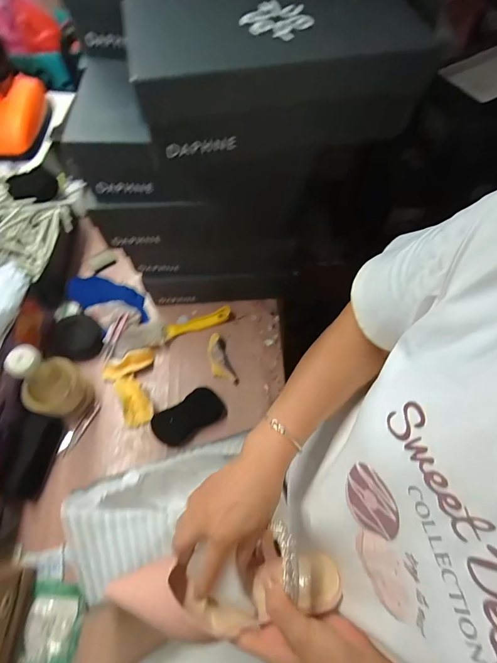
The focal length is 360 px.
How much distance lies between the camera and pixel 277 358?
0.707m

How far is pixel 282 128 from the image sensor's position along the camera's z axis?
38.0 cm

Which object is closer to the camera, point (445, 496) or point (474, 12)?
point (445, 496)

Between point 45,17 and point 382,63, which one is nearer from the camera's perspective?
point 382,63

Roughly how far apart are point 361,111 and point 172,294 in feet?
1.512

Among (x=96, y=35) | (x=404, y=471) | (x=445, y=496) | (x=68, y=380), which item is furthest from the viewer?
(x=68, y=380)

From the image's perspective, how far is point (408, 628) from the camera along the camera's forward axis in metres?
0.250

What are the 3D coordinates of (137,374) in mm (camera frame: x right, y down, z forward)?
(-211, 82, 675)

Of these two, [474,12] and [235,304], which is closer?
[235,304]

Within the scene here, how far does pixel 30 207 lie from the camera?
701 millimetres

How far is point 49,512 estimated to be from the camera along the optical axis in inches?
23.31

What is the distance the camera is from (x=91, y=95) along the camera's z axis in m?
0.459

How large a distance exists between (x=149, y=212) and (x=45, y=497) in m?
0.504

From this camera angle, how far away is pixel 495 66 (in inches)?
35.92

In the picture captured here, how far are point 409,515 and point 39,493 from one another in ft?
1.987

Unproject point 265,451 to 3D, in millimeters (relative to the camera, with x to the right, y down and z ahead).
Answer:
(17, 121, 359)

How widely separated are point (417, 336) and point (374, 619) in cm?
23.3

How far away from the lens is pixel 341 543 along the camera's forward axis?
32.8 cm

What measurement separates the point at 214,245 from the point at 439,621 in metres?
0.533

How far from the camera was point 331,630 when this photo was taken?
12.28 inches

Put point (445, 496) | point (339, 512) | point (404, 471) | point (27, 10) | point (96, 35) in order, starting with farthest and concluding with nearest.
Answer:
1. point (27, 10)
2. point (96, 35)
3. point (339, 512)
4. point (404, 471)
5. point (445, 496)

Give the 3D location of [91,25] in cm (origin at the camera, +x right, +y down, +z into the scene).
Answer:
(-20.5, -39.9, 46.4)

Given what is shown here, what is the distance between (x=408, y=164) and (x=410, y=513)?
0.854 m
